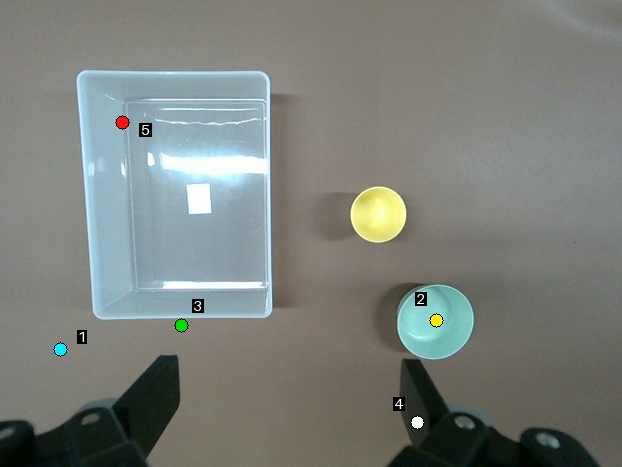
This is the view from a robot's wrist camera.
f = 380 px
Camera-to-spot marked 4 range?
around 124 mm

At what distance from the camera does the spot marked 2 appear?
around 620 mm

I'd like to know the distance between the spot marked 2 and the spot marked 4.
around 529 mm

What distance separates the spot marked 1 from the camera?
around 605 mm

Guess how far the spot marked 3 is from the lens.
around 607 mm

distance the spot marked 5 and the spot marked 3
around 328 mm

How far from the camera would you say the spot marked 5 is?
around 565 mm

